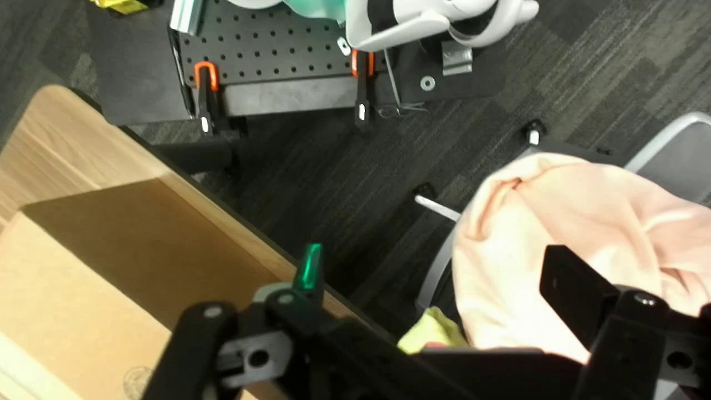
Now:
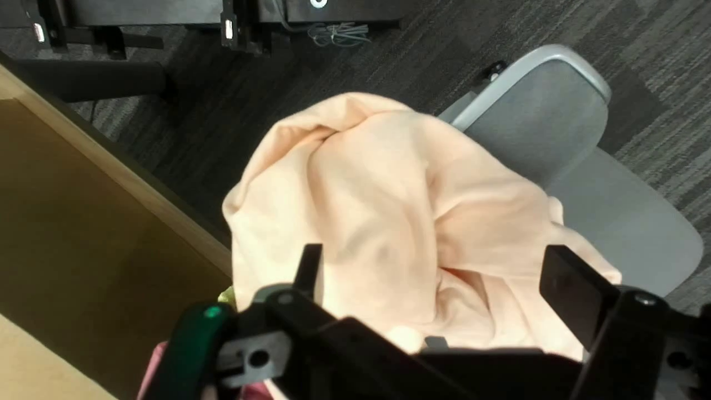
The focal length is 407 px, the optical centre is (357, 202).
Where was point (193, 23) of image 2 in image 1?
[322, 108]
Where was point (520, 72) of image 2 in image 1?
[670, 133]
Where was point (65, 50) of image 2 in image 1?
[218, 136]
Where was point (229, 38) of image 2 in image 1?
[361, 118]
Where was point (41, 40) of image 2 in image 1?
[205, 129]
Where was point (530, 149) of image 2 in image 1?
[682, 186]
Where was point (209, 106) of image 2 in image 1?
[268, 176]
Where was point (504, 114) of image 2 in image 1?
[663, 162]
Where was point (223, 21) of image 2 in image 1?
[357, 105]
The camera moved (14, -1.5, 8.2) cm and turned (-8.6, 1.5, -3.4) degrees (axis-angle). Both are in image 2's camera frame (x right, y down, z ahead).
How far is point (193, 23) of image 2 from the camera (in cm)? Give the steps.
In image 1: (322, 108)
Lens distortion: small
With the camera's turn undone = (322, 108) rotated by (8.6, -1.5, 3.4) degrees = (317, 38)
Disparity in x = 317 - 193 = 124 px
Pixels from centre = 317 - 357 = -40 px
Depth = (focal length * move right - pixels from centre * move ahead) / disparity = (407 * 14 - (-40) * 8.2) / 124 = (5698 - (-328)) / 124 = 6026 / 124 = 48.6 cm
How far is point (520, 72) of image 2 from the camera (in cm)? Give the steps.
In image 1: (670, 133)
Lens distortion: small
With the camera's turn undone = (670, 133) rotated by (8.6, -1.5, 3.4) degrees = (669, 89)
Disparity in x = 669 - 520 = 149 px
Pixels from centre = 669 - 357 = 312 px
Depth = (focal length * move right - pixels from centre * move ahead) / disparity = (407 * 14 - 312 * 8.2) / 149 = (5698 - 2558.4) / 149 = 3139.6 / 149 = 21.1 cm
